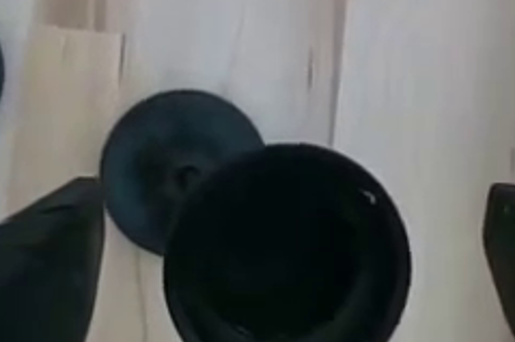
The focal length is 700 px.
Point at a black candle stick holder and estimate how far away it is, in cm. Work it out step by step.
Pixel: (266, 218)
Opposite edges: (164, 286), (365, 169)
Span in the image = sqrt((365 - 164)^2 + (286 - 169)^2) = 233 px
Actual span: about 3.0 cm
Depth = focal length * actual span / span in the image = 700 * 3.0 / 233 = 9.0 cm
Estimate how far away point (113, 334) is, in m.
0.28
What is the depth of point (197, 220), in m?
0.09
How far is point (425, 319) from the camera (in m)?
0.29
